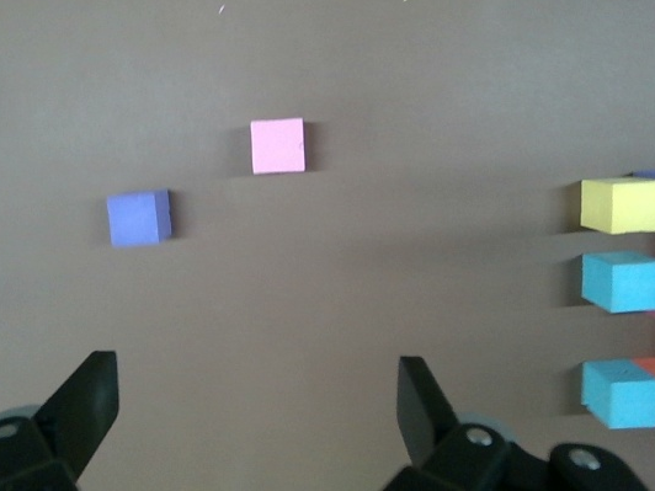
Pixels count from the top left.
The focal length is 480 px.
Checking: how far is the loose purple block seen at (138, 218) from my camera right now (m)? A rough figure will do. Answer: 0.57 m
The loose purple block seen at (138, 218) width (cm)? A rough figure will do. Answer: 8 cm
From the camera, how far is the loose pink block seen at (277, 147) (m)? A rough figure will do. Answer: 0.55 m
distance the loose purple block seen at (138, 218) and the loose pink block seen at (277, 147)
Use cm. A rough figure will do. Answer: 19 cm
